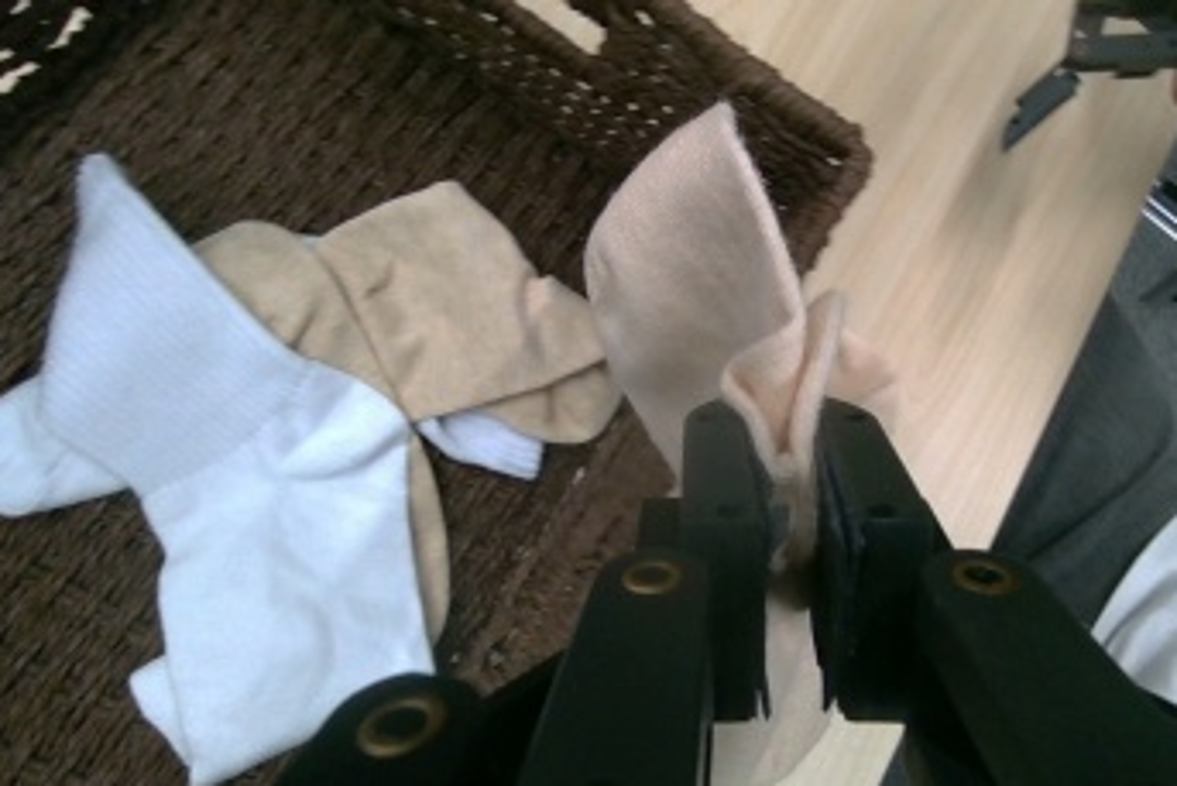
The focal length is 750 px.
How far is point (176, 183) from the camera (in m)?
0.273
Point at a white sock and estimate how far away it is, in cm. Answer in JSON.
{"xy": [235, 447], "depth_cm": 25.2}
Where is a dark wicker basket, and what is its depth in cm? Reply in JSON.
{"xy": [742, 80], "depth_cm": 22.1}
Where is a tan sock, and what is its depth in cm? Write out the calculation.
Position in the image: (440, 310)
Endpoints: (409, 200), (539, 438)
Size in pixels = √((539 - 409)² + (438 - 200)²) = 271 px
Actual size ≈ 9.9 cm
Distance = focal length × actual size / size in pixels = 750 × 9.9 / 271 = 27.4 cm
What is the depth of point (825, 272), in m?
0.355
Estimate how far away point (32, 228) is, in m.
0.257
